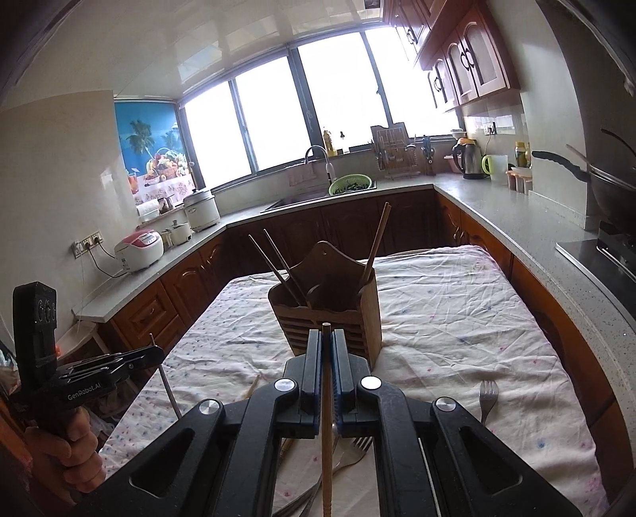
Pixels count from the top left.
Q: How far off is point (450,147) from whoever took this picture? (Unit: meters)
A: 1.519
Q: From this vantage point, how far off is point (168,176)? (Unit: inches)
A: 73.5
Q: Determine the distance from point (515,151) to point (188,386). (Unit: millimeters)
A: 1615
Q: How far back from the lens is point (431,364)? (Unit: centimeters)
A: 32.3
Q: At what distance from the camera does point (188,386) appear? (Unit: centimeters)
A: 38.7
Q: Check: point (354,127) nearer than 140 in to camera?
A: Yes
